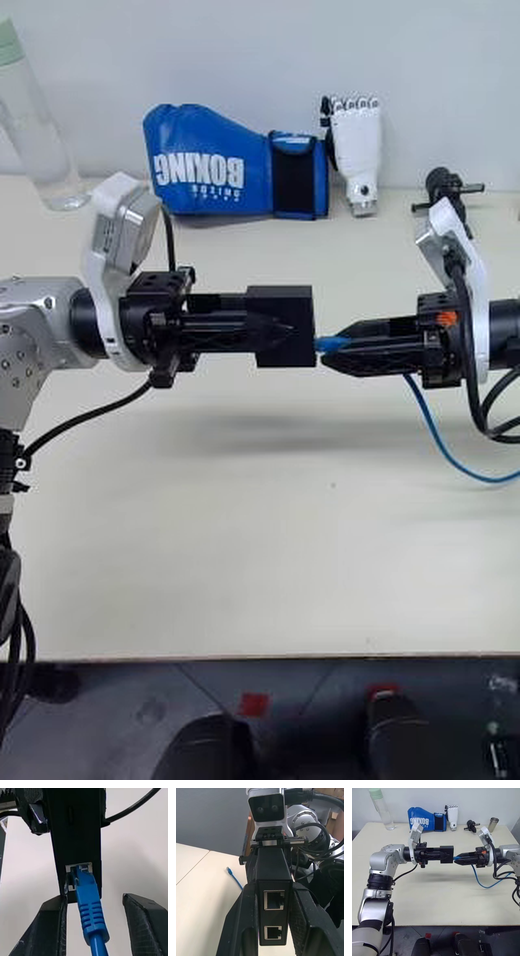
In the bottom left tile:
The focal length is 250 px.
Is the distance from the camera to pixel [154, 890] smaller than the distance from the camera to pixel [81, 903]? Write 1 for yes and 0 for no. 0
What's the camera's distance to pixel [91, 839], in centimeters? The depth of pixel [91, 839] is 11 cm.
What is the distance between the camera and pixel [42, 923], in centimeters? The distance between the camera and pixel [42, 923] comes out to 7 cm.
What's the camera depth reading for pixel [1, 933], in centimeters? From where the picture was taken, pixel [1, 933] is about 37 cm away.
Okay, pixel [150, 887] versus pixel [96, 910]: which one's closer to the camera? Of pixel [96, 910] and pixel [150, 887], the one nearer the lens is pixel [96, 910].
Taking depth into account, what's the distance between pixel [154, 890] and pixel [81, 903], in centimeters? The direct distance between pixel [154, 890] and pixel [81, 903] works out to 26 cm.
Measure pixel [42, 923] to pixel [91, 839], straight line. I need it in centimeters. The distance of pixel [42, 923] from pixel [91, 839] is about 5 cm.
